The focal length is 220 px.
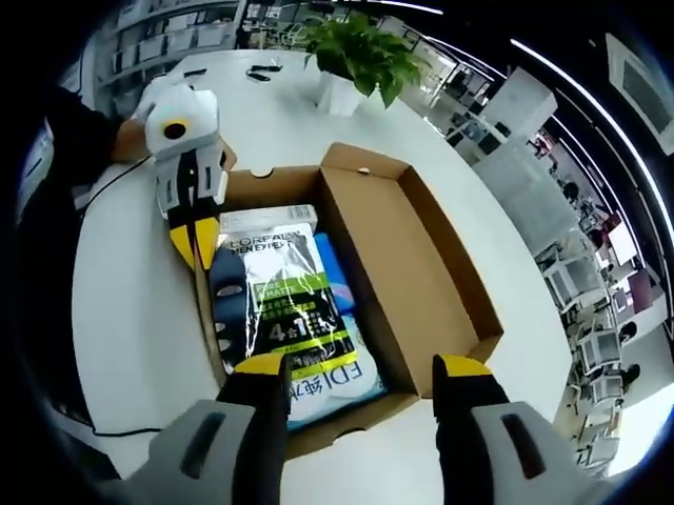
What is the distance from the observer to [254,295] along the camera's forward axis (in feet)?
0.626

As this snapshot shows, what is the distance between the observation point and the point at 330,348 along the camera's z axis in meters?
0.187

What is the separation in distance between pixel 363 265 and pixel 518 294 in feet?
1.667

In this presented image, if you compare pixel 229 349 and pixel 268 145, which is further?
pixel 268 145

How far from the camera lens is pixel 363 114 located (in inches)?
25.00

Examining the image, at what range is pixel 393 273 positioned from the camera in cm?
23.7

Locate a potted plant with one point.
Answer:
(364, 57)

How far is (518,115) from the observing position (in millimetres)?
2837

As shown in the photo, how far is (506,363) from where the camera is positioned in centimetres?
34.0

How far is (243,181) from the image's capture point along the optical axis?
0.765 feet

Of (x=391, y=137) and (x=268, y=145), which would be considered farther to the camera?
(x=391, y=137)

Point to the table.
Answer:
(131, 317)

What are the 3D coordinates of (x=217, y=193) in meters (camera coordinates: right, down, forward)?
(-0.130, -0.062, 0.179)

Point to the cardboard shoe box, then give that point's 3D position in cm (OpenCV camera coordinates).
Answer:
[453, 284], at (14.4, 3.9, 29.4)

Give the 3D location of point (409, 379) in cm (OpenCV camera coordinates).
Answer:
(5.3, 11.3, 18.0)

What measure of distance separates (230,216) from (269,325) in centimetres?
12.8

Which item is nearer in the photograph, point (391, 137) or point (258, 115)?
point (258, 115)

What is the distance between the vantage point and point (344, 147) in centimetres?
26.5

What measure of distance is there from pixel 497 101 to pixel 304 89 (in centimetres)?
498.4

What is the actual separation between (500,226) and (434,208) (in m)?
0.460
